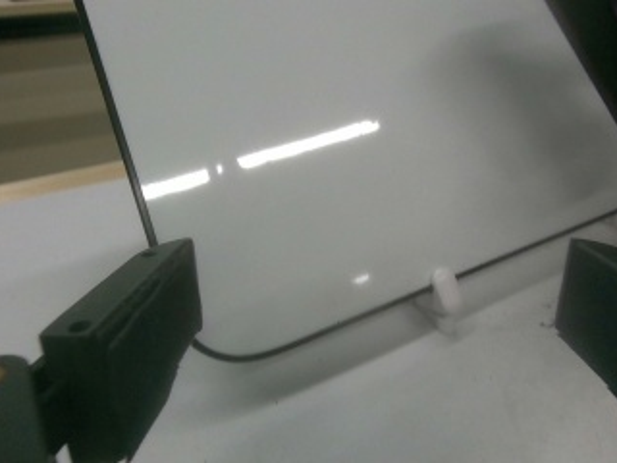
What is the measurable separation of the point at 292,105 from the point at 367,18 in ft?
0.223

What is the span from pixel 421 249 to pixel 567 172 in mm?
114

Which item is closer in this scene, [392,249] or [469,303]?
[392,249]

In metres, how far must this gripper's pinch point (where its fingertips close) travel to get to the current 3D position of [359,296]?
0.087

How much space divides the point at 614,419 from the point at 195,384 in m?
0.188

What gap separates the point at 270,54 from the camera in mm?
200

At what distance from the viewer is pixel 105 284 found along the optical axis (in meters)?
0.075

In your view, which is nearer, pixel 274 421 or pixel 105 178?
pixel 274 421

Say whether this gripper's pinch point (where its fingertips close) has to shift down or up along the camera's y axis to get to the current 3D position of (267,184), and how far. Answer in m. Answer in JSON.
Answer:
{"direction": "up", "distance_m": 0.028}

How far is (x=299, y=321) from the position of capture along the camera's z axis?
0.612ft

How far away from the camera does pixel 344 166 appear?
20.2cm

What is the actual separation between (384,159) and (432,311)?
8.3 centimetres

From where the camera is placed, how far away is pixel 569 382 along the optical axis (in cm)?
18.6

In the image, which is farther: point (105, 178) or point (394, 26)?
point (105, 178)

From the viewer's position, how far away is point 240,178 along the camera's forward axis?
18.8 cm

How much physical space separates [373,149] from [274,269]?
0.077 meters

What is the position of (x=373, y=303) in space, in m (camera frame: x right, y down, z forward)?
(0.031, 0.034, 0.196)

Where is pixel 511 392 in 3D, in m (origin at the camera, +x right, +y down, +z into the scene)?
(0.093, 0.074, 0.185)

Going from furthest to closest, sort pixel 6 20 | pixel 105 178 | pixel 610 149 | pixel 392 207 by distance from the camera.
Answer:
pixel 6 20 > pixel 105 178 > pixel 610 149 > pixel 392 207

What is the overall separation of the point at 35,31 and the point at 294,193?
113.7 centimetres

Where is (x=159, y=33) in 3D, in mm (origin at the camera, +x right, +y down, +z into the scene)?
(-66, -88, 189)

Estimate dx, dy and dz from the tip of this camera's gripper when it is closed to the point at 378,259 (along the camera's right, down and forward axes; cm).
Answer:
(1.7, 0.7, 8.8)

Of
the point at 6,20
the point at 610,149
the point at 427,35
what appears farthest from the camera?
the point at 6,20

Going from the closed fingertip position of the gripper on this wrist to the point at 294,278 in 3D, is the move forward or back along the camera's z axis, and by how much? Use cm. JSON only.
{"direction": "forward", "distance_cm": 7.7}

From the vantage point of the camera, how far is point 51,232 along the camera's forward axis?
0.317m

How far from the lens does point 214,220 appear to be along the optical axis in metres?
0.183

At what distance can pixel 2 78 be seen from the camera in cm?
109.2
